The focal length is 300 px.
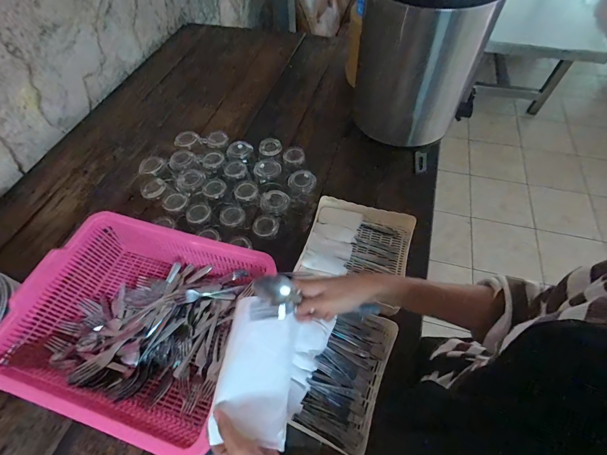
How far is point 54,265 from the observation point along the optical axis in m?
0.544

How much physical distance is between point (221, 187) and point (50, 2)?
28.19 inches

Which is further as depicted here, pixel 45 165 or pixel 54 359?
pixel 45 165

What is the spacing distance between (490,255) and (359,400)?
121.3cm

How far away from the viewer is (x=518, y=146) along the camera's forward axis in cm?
164.2

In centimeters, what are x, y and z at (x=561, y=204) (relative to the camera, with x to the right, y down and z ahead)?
(126.0, -11.3, 148.9)

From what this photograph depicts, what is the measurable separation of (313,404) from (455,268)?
1.117 meters

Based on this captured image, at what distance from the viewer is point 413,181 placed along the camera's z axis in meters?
0.749

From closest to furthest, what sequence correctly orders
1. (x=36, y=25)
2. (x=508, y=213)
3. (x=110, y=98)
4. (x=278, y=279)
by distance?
(x=278, y=279) → (x=36, y=25) → (x=110, y=98) → (x=508, y=213)

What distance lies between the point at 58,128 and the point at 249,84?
0.602m

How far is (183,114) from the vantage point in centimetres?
95.4

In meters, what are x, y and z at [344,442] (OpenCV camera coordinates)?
(0.063, 0.333, 0.470)

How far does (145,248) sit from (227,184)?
230 millimetres

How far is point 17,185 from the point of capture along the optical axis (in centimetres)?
84.9

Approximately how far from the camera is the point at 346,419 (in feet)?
1.599

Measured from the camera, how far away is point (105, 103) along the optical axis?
1.075 m

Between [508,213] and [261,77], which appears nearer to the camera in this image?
[261,77]

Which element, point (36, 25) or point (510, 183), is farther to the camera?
point (510, 183)

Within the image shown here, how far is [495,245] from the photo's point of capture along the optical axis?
1.424 meters

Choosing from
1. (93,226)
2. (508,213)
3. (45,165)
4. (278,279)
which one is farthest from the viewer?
(508,213)

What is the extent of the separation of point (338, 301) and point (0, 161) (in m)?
0.986

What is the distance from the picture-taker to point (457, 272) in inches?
54.10

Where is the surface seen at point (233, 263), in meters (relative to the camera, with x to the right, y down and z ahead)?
(-0.132, 0.069, 0.576)
